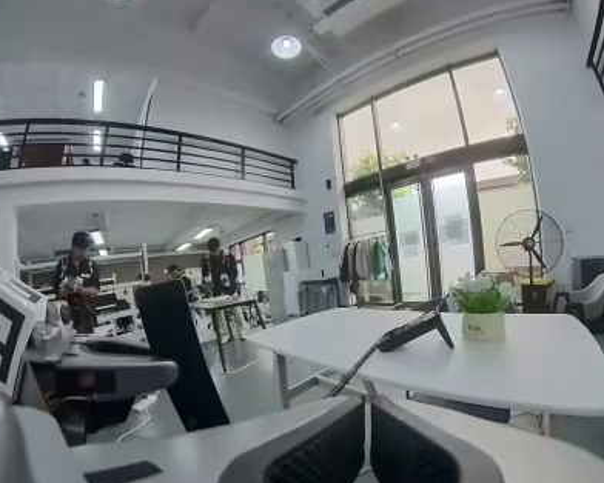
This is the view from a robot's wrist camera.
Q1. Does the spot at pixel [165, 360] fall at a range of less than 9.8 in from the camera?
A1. Yes.

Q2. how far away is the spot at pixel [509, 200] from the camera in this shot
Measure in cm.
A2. Approximately 270.7 cm.

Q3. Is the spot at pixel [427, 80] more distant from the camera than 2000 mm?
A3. Yes.

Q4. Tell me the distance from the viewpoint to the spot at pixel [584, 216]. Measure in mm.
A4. The depth is 1647 mm.

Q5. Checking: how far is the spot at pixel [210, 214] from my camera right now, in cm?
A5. I'd estimate 555.8 cm.

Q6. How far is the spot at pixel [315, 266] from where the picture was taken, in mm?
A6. About 5231 mm from the camera.

